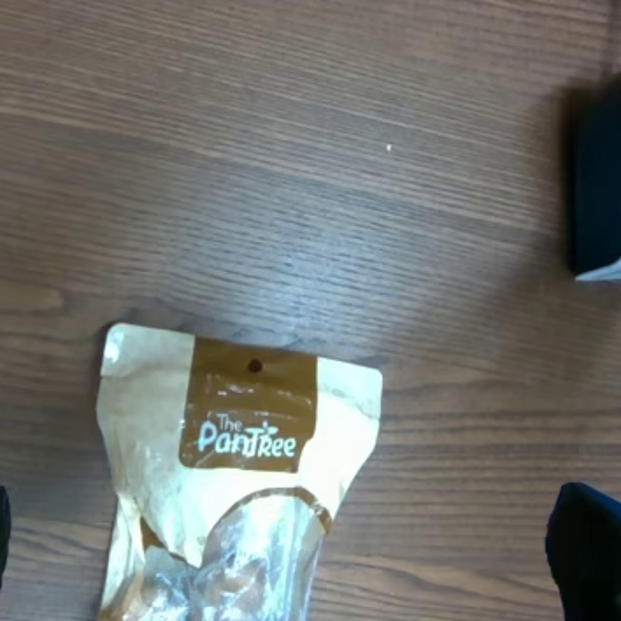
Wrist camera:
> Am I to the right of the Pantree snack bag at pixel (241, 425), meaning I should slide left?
yes
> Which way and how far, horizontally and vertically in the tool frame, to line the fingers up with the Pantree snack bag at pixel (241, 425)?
left: 1.5 centimeters, then down: 10.7 centimeters
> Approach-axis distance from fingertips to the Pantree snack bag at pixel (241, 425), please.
15.9 centimeters
